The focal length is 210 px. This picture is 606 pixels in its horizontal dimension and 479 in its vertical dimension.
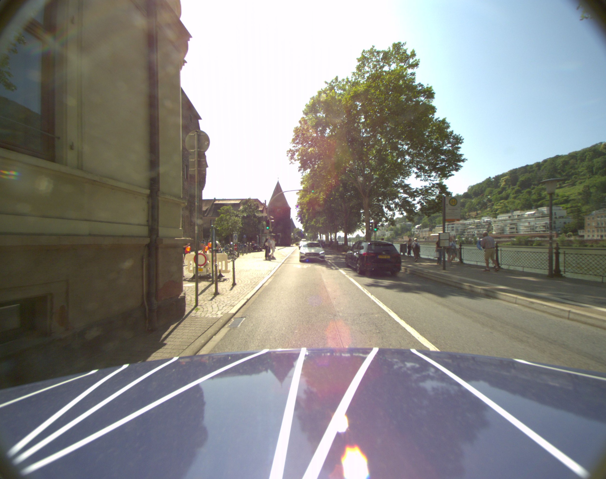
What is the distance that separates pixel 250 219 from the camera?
2810 centimetres

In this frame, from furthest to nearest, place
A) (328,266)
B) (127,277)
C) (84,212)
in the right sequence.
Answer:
(328,266) > (127,277) > (84,212)

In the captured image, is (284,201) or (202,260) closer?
(202,260)

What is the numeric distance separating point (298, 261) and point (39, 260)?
550 inches

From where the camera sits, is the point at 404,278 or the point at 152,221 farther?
the point at 404,278

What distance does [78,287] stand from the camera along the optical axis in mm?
2644

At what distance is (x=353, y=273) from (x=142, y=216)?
931 cm

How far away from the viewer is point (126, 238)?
3268 millimetres

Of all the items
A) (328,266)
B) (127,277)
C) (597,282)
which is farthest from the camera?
(328,266)

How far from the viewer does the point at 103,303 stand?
2.93 meters

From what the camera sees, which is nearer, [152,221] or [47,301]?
[47,301]

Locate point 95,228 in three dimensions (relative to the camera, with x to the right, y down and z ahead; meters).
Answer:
(-2.82, -0.18, 2.88)

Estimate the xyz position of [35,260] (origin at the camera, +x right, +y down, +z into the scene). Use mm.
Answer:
(-2774, 191, 2198)

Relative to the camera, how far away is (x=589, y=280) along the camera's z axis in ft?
23.7

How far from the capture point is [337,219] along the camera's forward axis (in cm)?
4604

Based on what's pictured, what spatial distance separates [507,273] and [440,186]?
11.9 metres

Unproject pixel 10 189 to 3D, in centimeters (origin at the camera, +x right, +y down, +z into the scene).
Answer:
(-290, -52, 210)

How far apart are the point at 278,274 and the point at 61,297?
803 centimetres

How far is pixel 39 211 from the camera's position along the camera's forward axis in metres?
2.31

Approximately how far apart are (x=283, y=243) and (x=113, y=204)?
61038mm

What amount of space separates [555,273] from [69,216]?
13.7 m

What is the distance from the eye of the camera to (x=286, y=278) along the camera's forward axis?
934 cm

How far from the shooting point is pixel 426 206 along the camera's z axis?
20.1 metres
